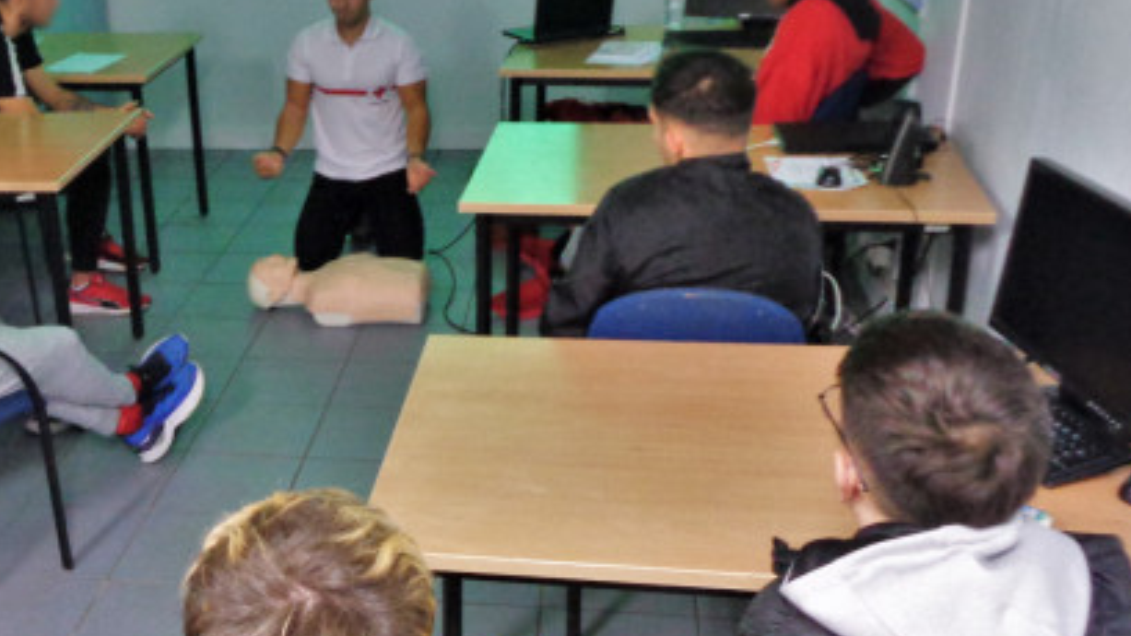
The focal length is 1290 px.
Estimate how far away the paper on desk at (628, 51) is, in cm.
484.0
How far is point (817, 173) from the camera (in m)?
3.30
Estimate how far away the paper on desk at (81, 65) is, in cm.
486.3
